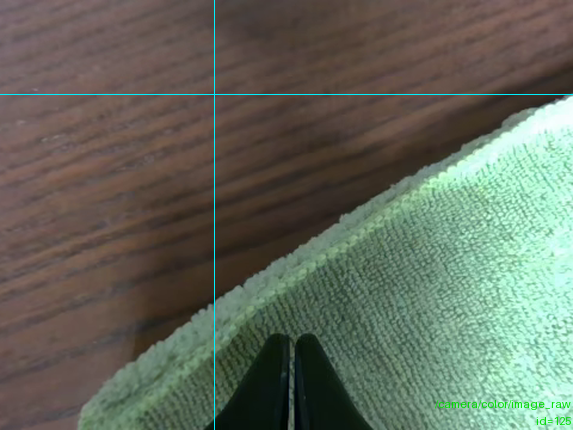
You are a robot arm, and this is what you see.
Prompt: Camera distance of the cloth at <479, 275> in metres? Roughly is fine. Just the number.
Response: 0.10

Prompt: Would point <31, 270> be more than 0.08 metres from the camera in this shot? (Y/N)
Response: Y

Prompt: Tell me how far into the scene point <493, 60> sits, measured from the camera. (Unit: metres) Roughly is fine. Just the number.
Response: 0.12

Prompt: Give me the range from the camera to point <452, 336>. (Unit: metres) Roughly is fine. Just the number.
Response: 0.10

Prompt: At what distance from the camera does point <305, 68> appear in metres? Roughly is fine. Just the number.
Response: 0.12

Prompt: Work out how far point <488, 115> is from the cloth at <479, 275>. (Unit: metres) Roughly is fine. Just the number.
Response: 0.05

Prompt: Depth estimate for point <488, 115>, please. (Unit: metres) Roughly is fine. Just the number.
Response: 0.12

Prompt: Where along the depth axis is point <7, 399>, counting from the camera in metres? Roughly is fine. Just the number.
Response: 0.10

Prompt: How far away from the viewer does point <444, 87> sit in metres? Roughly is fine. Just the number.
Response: 0.12

